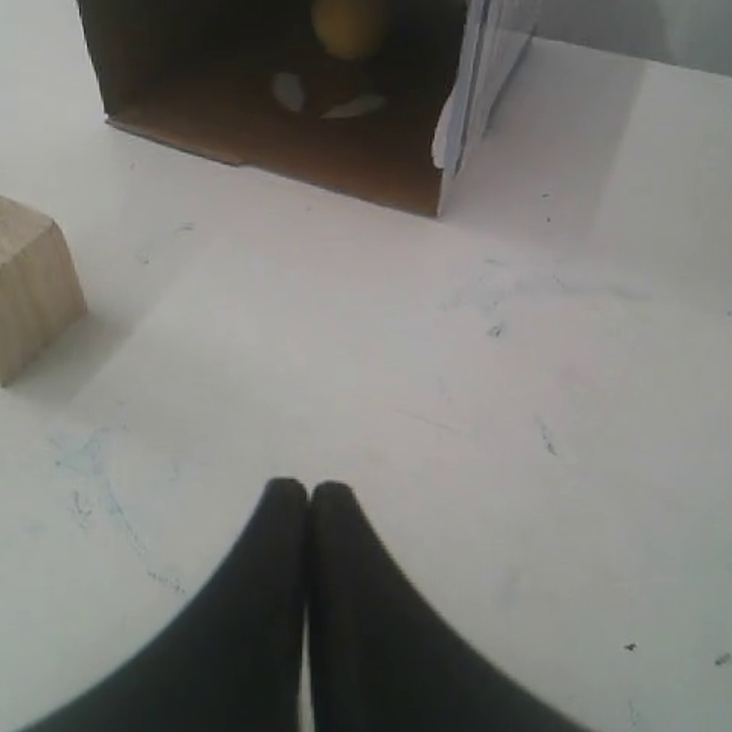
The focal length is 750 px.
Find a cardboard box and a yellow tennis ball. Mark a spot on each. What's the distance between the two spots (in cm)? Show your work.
Cardboard box: at (191, 72), depth ≈ 55.4 cm
Yellow tennis ball: at (349, 26), depth ≈ 54.3 cm
Offset across the image ≈ 11.9 cm
Depth offset = 55.4 − 54.3 = 1.1 cm
Total distance = √(offset across the image² + depth offset²) = √(11.9² + 1.1²) = 12.0 cm
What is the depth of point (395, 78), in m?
0.543
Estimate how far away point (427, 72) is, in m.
0.548
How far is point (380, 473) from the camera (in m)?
0.333
